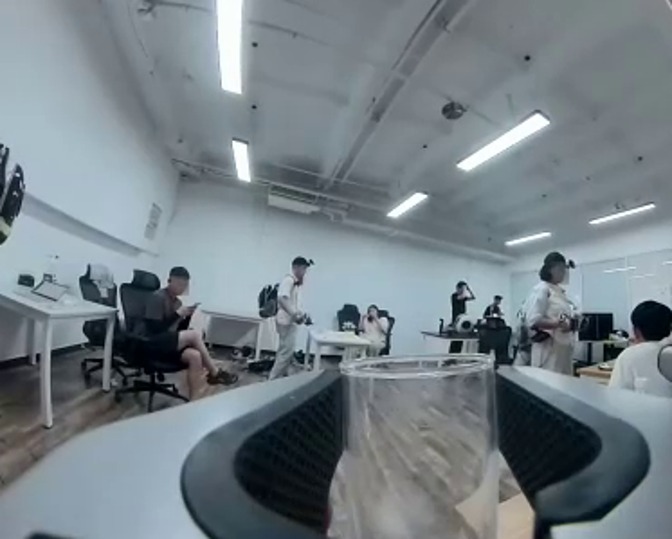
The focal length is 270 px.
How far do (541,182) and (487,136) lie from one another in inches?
71.90

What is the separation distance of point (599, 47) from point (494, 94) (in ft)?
4.14

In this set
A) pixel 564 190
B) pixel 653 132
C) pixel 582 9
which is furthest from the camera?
pixel 564 190

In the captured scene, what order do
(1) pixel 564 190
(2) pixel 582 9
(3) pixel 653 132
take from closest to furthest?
(2) pixel 582 9 → (3) pixel 653 132 → (1) pixel 564 190

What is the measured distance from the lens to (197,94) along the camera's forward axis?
10.113 feet

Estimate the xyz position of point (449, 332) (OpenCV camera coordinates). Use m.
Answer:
(1.946, 1.166, 4.490)

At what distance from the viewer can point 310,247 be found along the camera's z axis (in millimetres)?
5434

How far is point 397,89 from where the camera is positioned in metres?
2.50

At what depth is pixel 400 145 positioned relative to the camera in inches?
149.84

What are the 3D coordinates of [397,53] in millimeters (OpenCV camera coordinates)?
(467, -2049, 2068)

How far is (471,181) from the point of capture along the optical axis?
4.43 m

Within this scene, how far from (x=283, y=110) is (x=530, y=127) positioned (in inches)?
116.12

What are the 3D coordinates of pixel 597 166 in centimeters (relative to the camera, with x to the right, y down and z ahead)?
(416.7, -163.4, 288.4)

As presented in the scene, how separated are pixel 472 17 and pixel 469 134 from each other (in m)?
1.82

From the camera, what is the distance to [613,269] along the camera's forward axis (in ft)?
11.34

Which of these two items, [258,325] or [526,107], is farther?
[258,325]

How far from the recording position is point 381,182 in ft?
17.17

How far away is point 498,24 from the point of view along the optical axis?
151.2cm

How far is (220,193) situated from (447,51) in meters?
4.58

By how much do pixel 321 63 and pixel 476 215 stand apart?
505.8cm

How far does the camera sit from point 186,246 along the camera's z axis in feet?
16.45

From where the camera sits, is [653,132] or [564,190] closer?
[653,132]

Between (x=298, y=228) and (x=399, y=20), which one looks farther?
(x=298, y=228)
